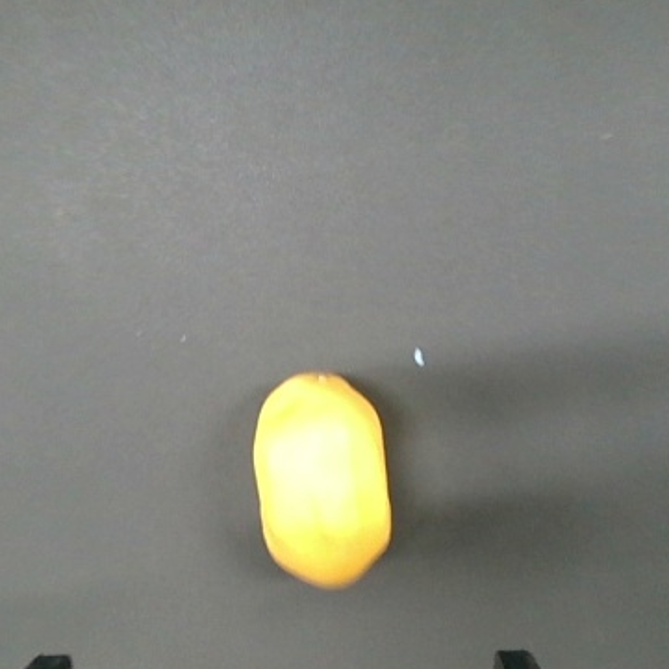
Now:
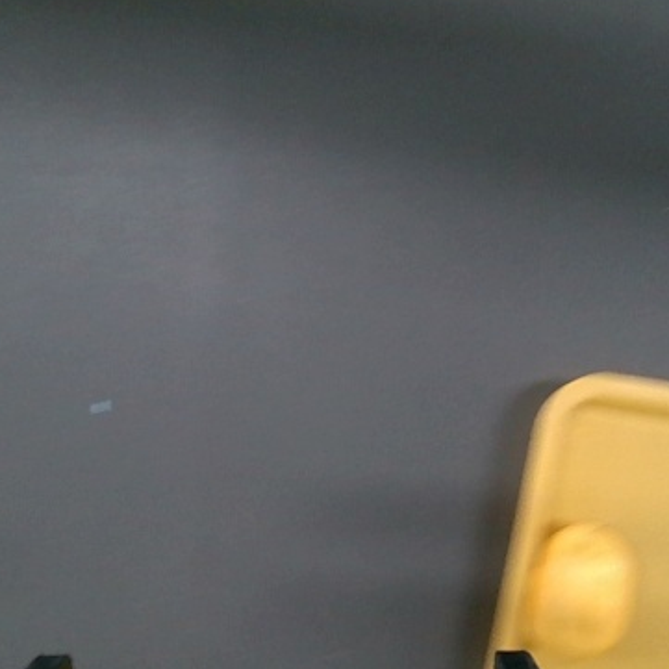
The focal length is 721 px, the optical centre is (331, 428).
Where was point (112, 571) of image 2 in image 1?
[479, 583]
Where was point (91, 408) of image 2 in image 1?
[406, 362]
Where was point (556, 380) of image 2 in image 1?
out of view
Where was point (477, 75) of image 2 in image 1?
out of view
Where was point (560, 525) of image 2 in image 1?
out of view
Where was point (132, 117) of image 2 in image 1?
out of view
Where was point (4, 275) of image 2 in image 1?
[236, 198]
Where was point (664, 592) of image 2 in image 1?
out of view
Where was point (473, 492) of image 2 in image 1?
out of view
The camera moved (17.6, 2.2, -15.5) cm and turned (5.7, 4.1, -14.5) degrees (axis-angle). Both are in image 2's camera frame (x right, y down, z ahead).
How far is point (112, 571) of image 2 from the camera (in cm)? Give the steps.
Same point in image 1: (479, 583)
Lens distortion: small
Without the rotation = (479, 583) rotated by (-5.7, -4.1, 14.5) degrees = (377, 684)
Parallax in x = 377 - 112 = 265 px
Pixels from centre = 377 - 331 = 46 px
Depth = (focal length · move right - pixels from centre · move ahead) / parallax = (721 · 17.6 - 46 · (-15.5)) / 265 = (12689.6 - (-713)) / 265 = 13402.6 / 265 = 50.6 cm
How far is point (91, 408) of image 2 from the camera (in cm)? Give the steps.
Same point in image 1: (406, 362)
Lens distortion: small
Without the rotation = (406, 362) rotated by (-5.7, -4.1, 14.5) degrees = (360, 448)
Parallax in x = 360 - 91 = 269 px
Pixels from centre = 360 - 331 = 29 px
Depth = (focal length · move right - pixels from centre · move ahead) / parallax = (721 · 17.6 - 29 · (-15.5)) / 269 = (12689.6 - (-449.5)) / 269 = 13139.1 / 269 = 48.8 cm
